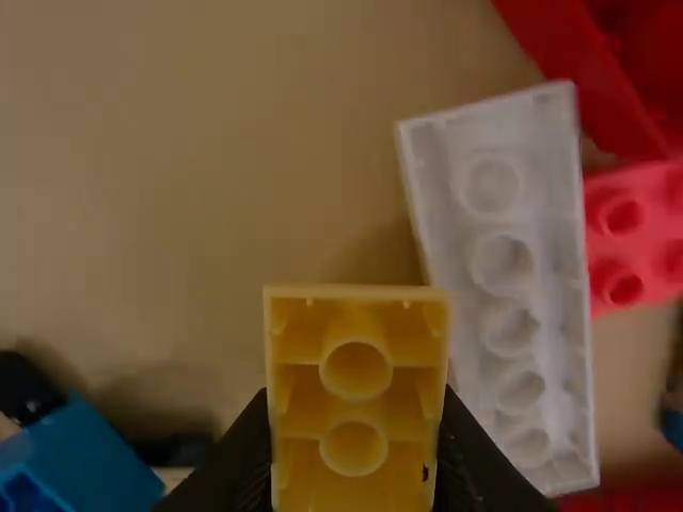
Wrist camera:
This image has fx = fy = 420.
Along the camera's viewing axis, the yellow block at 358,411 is 7.1cm out.
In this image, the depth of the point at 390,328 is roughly 7.2cm.
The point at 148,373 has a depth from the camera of 10.9cm.
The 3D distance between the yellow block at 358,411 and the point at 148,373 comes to 6.6cm.
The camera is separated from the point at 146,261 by 9.9cm.
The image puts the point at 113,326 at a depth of 10.4cm.
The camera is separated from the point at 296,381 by 7.4cm.
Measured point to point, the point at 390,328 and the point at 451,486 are 2.6cm apart.
